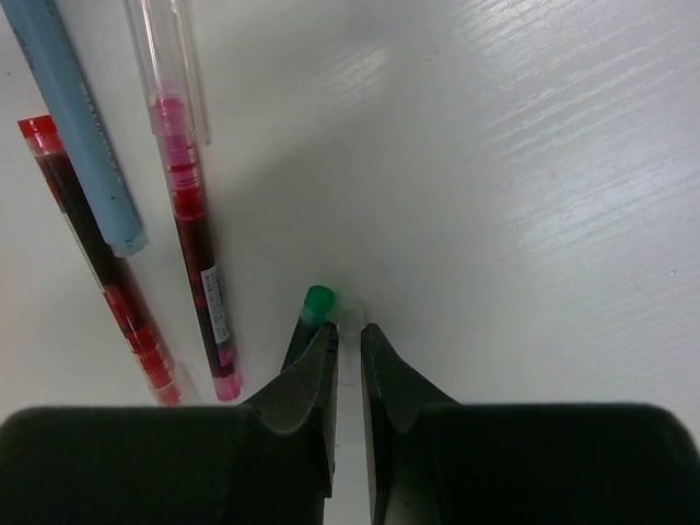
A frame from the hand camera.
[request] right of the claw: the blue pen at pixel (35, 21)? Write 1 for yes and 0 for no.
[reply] 0
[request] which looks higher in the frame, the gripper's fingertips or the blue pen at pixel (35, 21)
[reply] the blue pen at pixel (35, 21)
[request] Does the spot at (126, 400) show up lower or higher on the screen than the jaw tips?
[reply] lower
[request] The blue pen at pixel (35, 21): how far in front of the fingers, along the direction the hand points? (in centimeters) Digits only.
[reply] 4.4
